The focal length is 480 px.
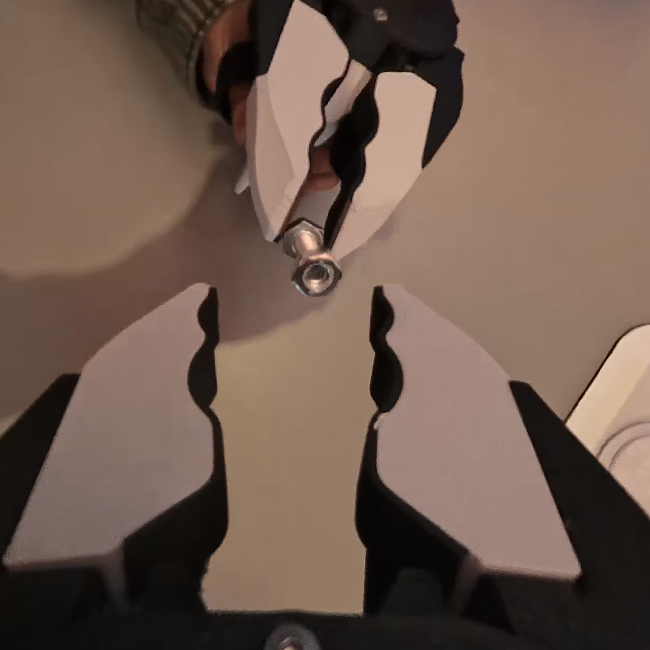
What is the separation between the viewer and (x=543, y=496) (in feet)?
0.239

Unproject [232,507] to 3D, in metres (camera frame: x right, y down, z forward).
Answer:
(-0.082, 0.158, 0.410)

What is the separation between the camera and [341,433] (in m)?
0.405

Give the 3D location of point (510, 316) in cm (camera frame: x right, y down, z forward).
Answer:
(14.8, -0.7, 39.6)

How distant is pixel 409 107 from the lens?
190mm

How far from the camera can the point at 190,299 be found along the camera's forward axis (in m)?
0.115

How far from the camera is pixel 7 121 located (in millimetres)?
311

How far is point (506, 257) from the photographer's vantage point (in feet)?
1.256

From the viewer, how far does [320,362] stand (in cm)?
38.6

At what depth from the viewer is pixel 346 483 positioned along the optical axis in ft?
1.373

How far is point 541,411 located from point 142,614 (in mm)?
71

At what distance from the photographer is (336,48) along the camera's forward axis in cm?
18.0

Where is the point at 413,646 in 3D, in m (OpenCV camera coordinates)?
(0.009, 0.033, 0.051)
